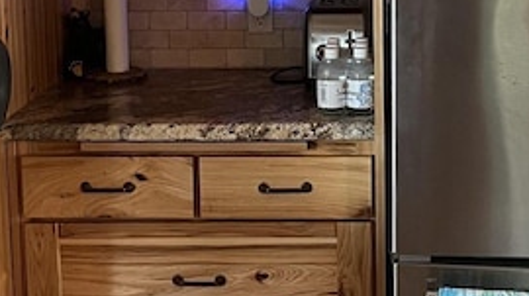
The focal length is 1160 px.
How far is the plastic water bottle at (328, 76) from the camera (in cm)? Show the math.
Edge pixels: (330, 40), (330, 112)
True span ≈ 16.9 cm
Apparent span = 112 - 40 = 72 px
Depth = focal length * true span / apparent span = 1160 * 16.9 / 72 = 272.3 cm
